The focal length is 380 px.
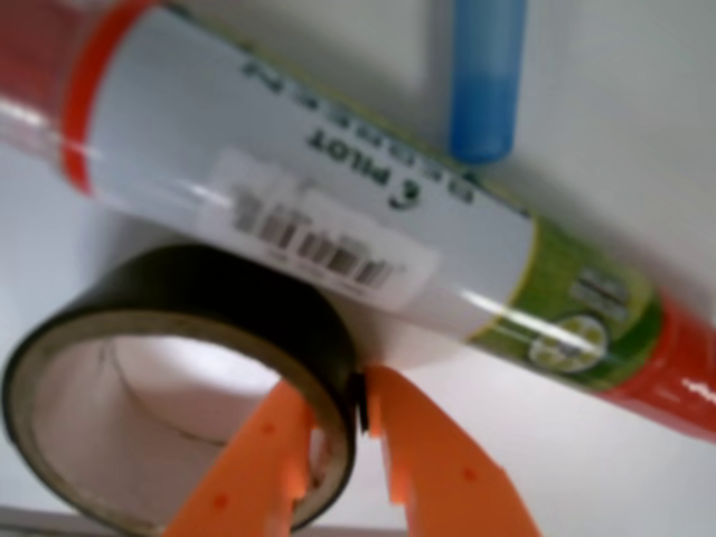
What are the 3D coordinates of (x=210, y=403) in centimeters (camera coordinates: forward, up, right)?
(7.2, -2.4, -3.0)

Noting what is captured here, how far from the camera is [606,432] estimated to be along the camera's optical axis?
0.260 ft

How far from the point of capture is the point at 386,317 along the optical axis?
65 millimetres

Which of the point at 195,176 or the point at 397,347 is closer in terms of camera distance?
the point at 195,176

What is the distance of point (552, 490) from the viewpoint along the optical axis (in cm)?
8.7

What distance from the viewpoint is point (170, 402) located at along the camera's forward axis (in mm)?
72

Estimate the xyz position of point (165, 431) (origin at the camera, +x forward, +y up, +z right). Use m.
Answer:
(0.076, -0.031, -0.041)

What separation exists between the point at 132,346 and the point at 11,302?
1.9 cm

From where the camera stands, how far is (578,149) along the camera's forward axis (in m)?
0.053

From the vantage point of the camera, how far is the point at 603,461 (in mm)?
83

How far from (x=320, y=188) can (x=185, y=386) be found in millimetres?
54

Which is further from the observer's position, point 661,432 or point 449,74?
point 661,432

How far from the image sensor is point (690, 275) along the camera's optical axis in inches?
2.45

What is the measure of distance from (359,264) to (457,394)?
0.046 meters

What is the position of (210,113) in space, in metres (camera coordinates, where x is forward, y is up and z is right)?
(0.032, 0.014, -0.014)

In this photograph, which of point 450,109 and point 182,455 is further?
point 182,455

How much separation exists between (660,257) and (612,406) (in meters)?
0.033

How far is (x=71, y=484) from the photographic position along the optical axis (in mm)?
63

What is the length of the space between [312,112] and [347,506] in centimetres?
8.6

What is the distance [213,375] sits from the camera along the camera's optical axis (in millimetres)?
69
